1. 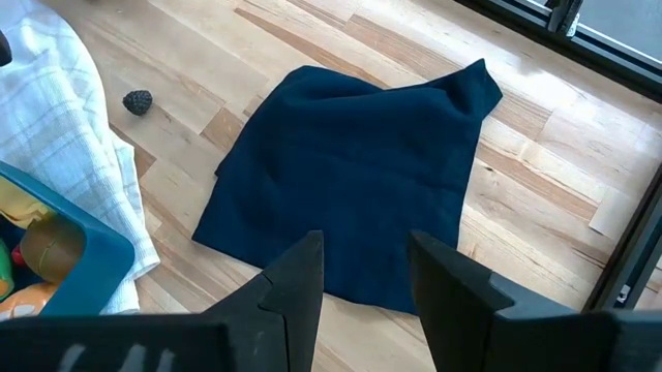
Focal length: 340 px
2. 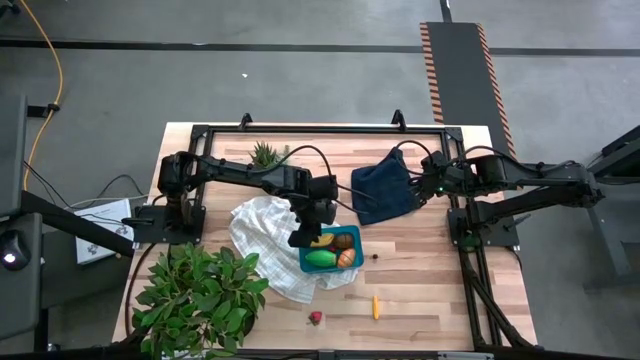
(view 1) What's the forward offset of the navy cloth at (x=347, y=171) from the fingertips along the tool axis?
Roughly 7.8 in.
